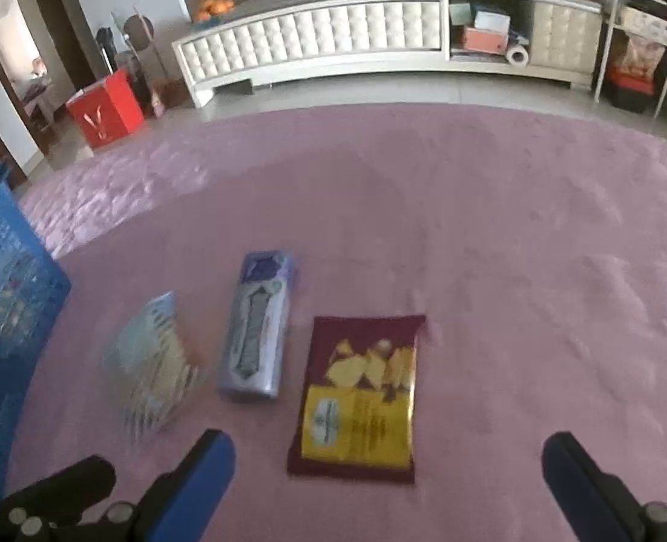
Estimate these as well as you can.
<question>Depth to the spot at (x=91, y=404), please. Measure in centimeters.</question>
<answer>Approximately 19.2 centimeters</answer>
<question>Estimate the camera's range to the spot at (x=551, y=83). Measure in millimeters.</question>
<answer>Approximately 1164 millimeters</answer>
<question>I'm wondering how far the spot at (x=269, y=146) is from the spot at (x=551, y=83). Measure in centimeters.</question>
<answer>Approximately 140.9 centimeters</answer>
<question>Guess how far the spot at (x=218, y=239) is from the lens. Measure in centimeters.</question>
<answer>Approximately 24.9 centimeters</answer>
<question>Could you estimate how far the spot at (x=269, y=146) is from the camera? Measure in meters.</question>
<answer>Approximately 0.310 meters</answer>
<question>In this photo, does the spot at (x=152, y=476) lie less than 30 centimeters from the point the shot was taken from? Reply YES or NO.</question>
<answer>YES</answer>
